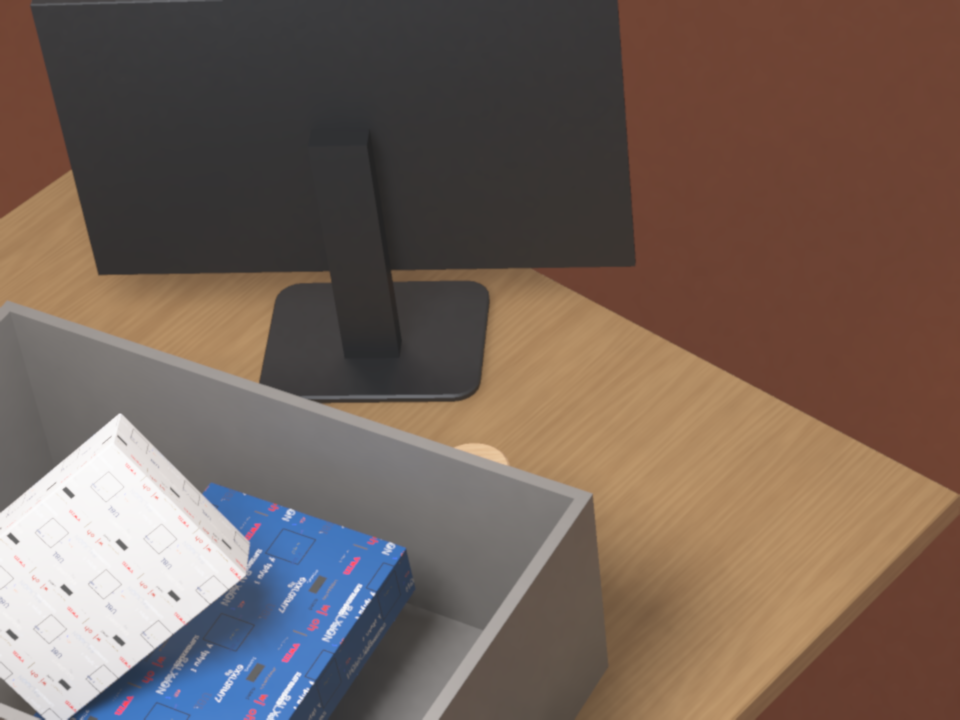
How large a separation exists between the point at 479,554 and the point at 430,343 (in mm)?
392

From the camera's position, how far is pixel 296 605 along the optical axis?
2261 millimetres

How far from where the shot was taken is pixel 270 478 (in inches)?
94.57

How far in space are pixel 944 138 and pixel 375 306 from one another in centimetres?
161.8

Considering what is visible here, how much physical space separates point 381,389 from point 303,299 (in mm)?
163

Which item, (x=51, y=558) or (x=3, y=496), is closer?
(x=51, y=558)

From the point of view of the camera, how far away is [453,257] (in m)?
2.588

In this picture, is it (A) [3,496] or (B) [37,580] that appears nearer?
(B) [37,580]

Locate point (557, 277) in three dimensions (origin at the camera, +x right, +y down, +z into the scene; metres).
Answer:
(0.111, -0.118, 3.842)

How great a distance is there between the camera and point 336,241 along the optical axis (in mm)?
2550

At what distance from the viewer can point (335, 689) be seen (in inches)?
88.20

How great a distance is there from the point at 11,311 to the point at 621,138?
57.9 cm

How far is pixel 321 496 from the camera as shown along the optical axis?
238.1cm

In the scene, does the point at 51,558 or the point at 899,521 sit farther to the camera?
the point at 899,521

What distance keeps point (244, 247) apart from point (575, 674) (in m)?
0.581

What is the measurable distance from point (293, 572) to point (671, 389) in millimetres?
488

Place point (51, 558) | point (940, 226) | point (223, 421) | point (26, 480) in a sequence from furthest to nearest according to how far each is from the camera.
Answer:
1. point (940, 226)
2. point (26, 480)
3. point (223, 421)
4. point (51, 558)

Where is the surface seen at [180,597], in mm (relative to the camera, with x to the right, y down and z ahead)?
(-241, 191, 2160)

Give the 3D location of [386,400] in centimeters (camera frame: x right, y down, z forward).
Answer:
(-9.1, 3.9, 261.5)

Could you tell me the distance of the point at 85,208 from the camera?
8.470 ft

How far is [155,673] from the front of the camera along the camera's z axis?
2.229 m

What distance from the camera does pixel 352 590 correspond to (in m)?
2.264

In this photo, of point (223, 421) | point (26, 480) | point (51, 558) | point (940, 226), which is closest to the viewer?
point (51, 558)
